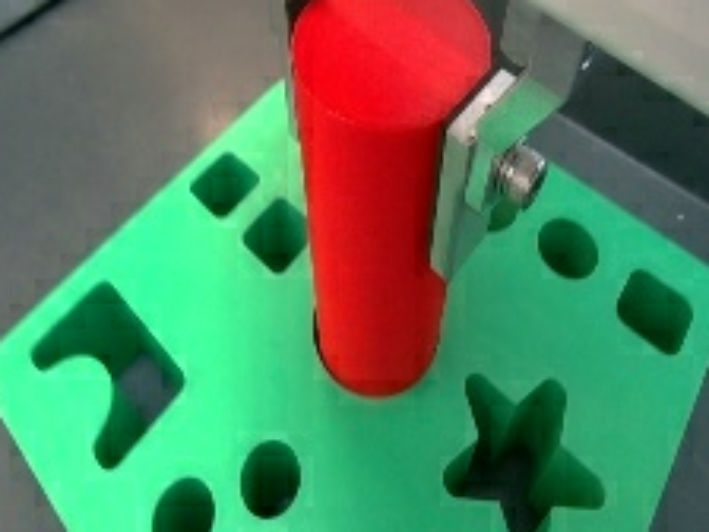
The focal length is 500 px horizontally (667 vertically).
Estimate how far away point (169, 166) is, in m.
0.316
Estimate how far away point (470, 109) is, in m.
0.111
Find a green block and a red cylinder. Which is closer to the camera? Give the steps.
Green block: pixel (245, 514), depth ≈ 17.2 cm
Red cylinder: pixel (381, 58), depth ≈ 11.9 cm
Comparison: 11.9 < 17.2
Answer: red cylinder
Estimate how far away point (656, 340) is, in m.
0.224
